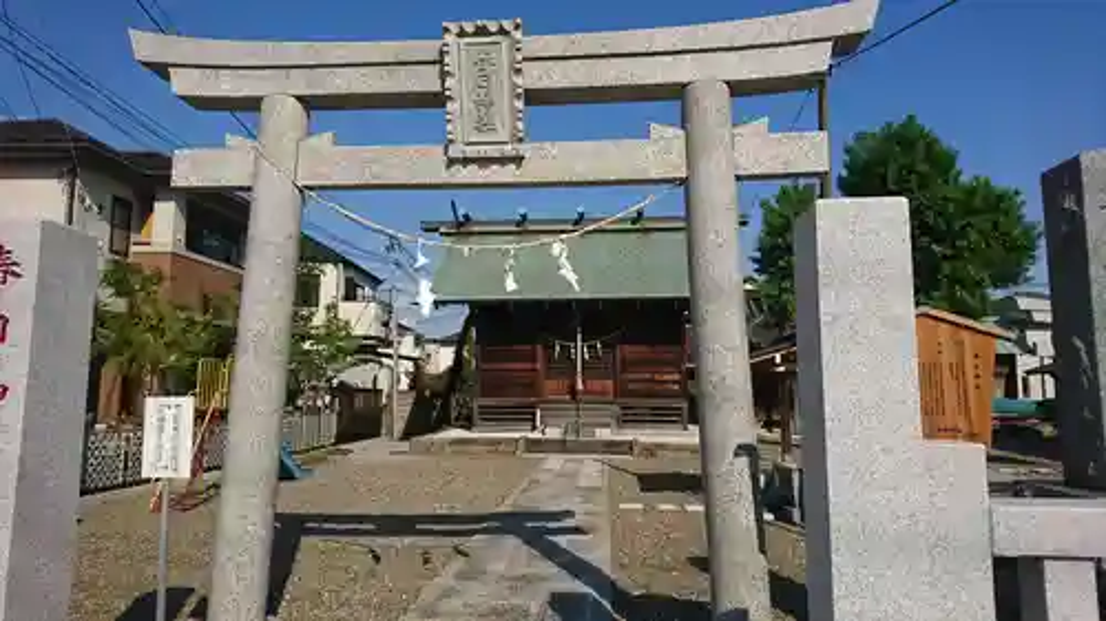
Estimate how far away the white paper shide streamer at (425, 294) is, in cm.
722.7
